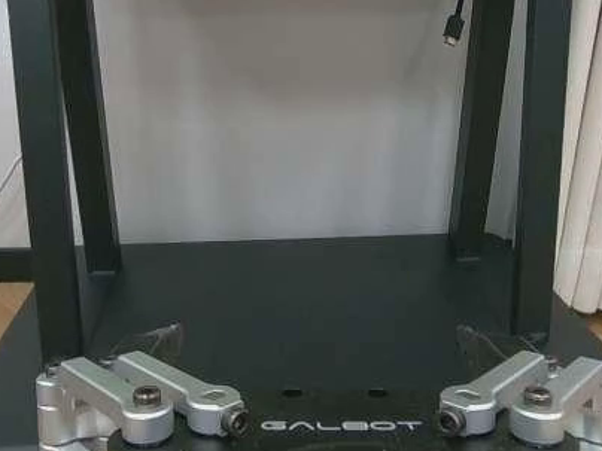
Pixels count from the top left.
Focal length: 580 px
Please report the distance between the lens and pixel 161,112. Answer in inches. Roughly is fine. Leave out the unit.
34

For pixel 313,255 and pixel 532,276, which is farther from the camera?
pixel 313,255

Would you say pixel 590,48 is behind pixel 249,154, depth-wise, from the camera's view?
no

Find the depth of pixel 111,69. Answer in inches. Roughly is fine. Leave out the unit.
33

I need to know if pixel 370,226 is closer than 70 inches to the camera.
yes

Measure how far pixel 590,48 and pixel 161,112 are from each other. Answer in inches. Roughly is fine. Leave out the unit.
23

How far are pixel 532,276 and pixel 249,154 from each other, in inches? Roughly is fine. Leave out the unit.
18

